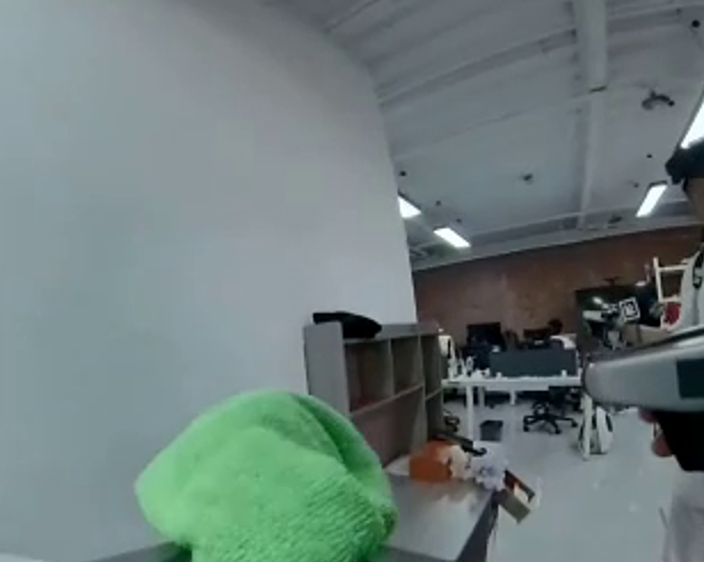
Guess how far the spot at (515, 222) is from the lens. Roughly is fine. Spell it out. five hundred thirty-three centimetres
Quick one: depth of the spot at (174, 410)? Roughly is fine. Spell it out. sixty centimetres
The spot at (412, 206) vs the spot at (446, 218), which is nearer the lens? the spot at (412, 206)
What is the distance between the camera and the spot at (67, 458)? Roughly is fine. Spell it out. thirty-nine centimetres
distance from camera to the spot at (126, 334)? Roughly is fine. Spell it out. fifty-five centimetres
